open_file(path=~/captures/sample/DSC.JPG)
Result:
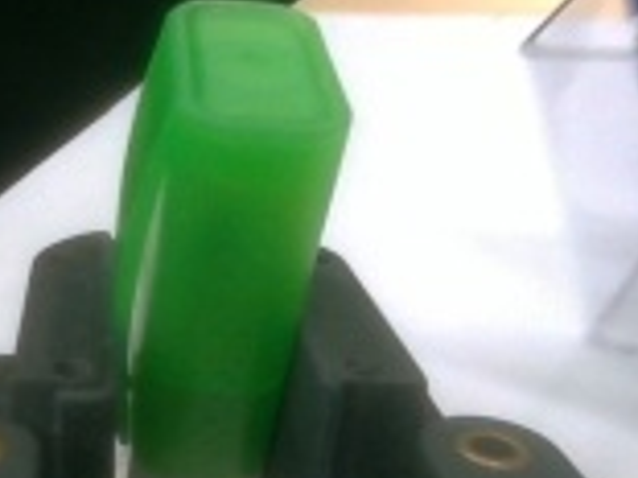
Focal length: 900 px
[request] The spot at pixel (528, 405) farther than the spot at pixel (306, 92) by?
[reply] That's about 20.3 cm.
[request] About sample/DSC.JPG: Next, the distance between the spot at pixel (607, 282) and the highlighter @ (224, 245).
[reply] Just about 21.6 cm.
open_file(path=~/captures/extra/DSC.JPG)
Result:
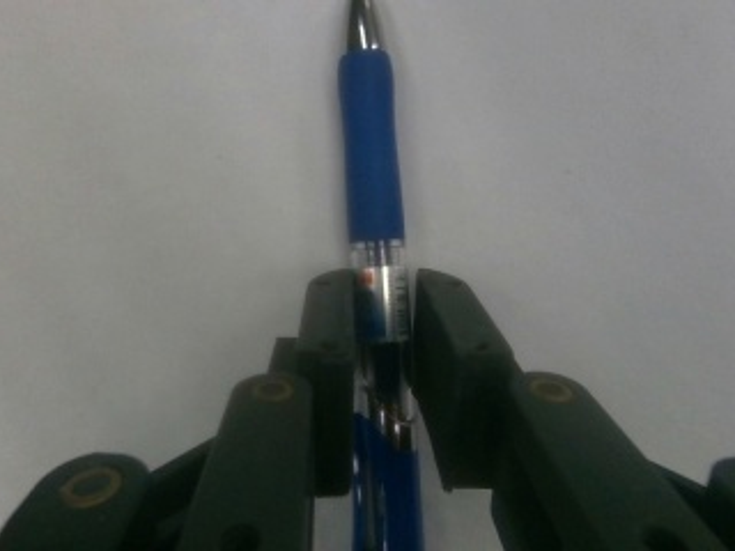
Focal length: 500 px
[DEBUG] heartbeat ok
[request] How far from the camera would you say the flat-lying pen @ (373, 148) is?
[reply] Looks like 8.6 cm.
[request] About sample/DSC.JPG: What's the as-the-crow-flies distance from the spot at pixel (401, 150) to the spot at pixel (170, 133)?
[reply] Looks like 34.1 cm.
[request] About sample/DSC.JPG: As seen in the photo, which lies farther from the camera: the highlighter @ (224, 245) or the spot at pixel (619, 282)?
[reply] The spot at pixel (619, 282) is the farther one.
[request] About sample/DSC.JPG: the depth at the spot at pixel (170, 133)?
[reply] Roughly 7.5 cm from the viewpoint.
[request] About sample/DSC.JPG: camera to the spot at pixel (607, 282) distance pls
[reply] That's 27.6 cm.
